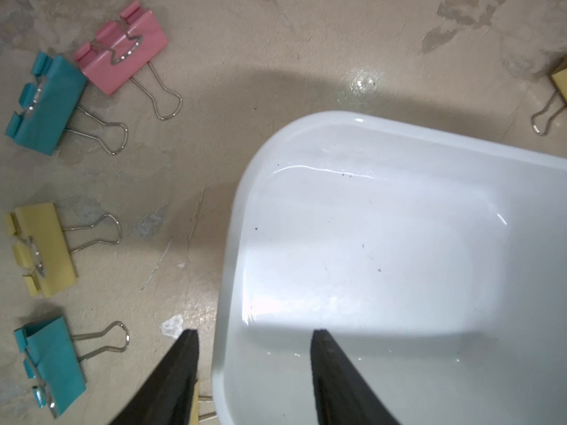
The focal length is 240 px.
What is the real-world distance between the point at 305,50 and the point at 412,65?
3.25 inches

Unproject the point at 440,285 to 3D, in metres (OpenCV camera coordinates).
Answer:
(0.124, 0.054, 0.207)

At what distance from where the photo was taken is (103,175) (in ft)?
0.446

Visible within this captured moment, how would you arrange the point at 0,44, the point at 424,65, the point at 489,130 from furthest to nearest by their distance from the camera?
the point at 489,130 > the point at 424,65 > the point at 0,44

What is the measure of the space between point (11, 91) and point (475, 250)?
1.113 ft

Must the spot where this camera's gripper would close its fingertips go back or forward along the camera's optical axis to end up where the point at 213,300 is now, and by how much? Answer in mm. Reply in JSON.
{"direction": "forward", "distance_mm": 66}

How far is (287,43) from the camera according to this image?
15.7 cm

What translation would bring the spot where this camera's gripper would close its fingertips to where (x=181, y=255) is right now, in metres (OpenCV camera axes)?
(-0.059, -0.021, 0.058)

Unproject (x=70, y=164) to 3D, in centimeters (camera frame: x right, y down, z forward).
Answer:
(-13.0, -2.7, 13.0)

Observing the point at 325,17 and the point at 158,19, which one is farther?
the point at 325,17

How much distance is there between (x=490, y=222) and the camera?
0.704 ft

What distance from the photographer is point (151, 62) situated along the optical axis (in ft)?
0.448

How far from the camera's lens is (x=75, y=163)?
5.16 inches

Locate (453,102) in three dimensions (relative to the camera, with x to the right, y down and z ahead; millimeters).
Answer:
(129, -79, 196)

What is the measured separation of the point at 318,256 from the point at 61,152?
17.6cm

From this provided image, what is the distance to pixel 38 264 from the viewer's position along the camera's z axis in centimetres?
12.2

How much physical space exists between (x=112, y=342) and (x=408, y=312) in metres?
0.217

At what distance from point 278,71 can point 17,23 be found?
0.153 metres

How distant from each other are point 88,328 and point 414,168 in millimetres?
235

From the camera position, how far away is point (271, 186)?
0.533 ft

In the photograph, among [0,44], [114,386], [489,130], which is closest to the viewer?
[0,44]

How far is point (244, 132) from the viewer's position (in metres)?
0.155

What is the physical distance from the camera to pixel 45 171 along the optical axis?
0.127 meters

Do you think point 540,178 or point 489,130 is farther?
point 489,130

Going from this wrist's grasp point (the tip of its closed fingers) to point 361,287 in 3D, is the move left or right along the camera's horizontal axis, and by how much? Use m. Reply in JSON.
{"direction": "right", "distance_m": 0.067}

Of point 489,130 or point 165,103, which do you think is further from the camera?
point 489,130

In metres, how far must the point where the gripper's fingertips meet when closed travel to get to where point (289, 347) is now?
0.091
